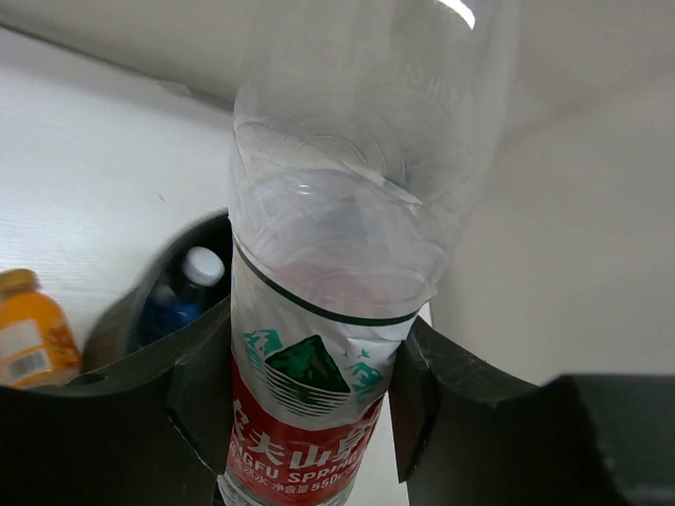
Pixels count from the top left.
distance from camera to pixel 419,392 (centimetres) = 6.2
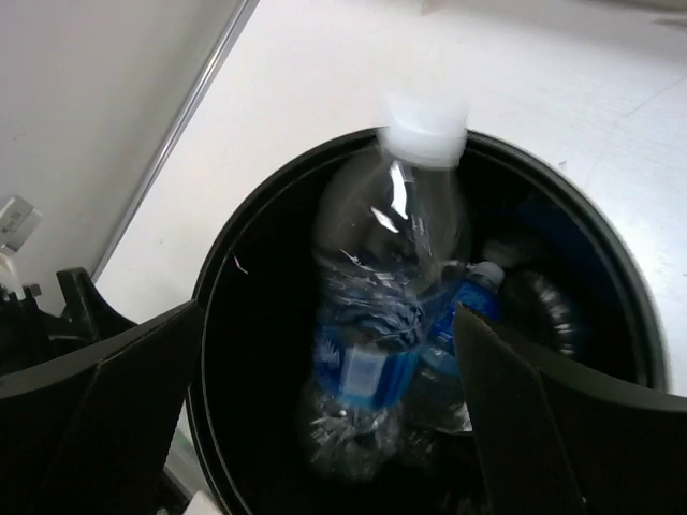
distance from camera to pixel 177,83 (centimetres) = 70.9
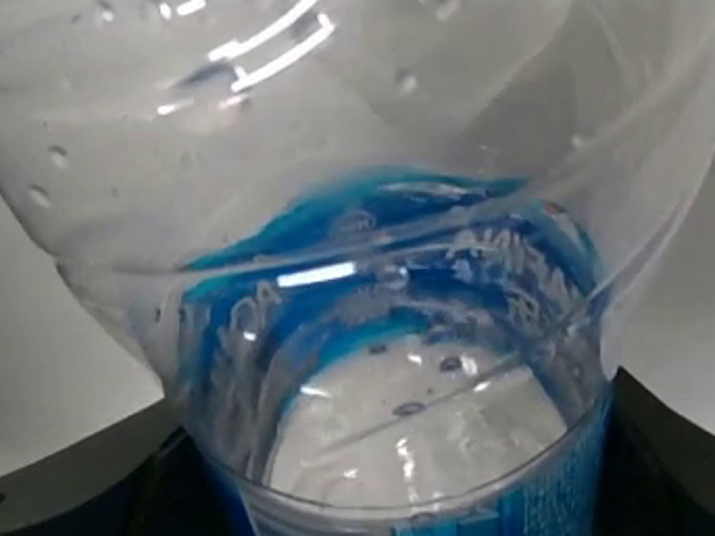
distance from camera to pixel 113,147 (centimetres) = 17.0
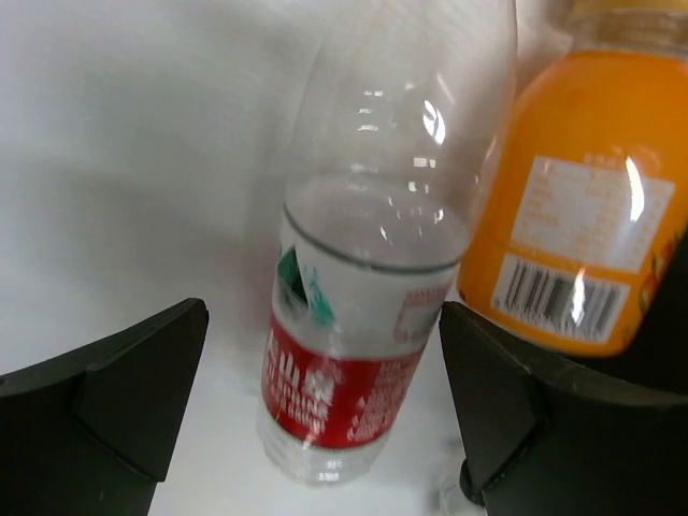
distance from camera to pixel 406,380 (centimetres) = 15.7
